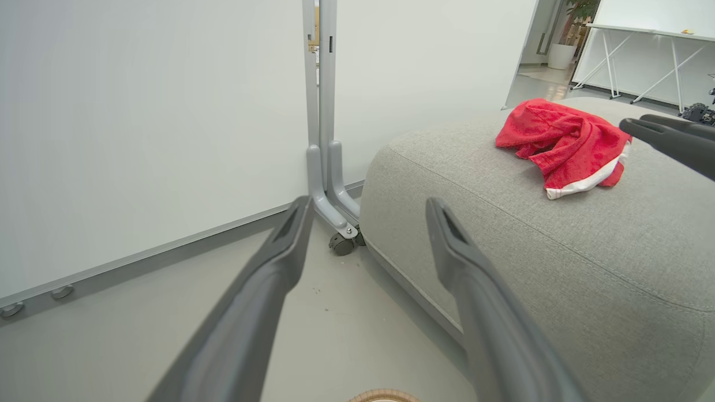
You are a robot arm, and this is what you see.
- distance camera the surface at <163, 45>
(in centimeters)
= 47.1
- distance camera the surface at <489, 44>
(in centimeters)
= 100.4
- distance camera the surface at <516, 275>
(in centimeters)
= 36.3
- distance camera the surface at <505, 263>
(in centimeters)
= 37.3
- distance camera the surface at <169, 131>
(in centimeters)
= 54.1
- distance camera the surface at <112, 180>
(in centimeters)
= 52.0
